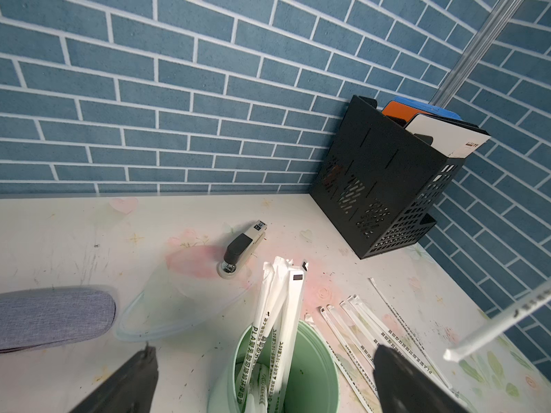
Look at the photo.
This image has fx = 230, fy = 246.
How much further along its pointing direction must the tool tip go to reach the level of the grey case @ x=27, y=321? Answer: 13.5 centimeters
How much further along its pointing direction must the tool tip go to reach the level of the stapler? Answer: 29.9 centimeters
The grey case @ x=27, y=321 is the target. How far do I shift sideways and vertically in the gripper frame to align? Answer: 28.5 centimeters left; 13.7 centimeters down
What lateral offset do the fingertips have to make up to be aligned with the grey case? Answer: 28.5 centimeters left
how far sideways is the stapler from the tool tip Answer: 3.8 centimeters left
